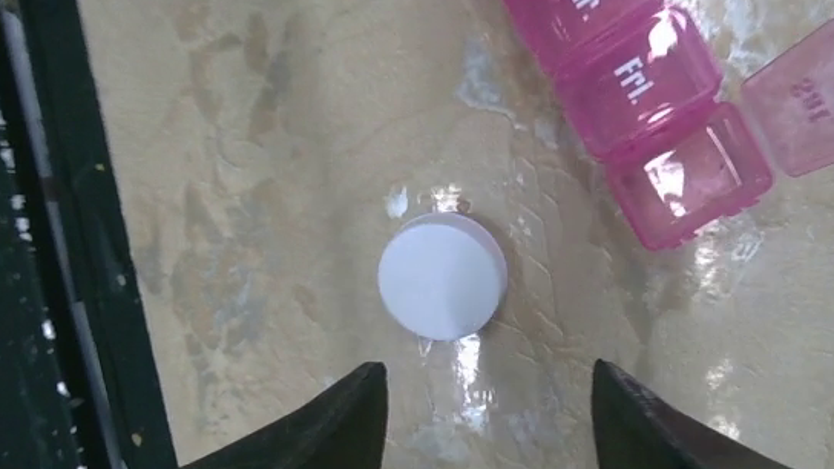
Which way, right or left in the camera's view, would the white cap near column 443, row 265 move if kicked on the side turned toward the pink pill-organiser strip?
left

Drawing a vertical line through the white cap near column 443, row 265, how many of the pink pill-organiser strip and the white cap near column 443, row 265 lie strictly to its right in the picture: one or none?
one

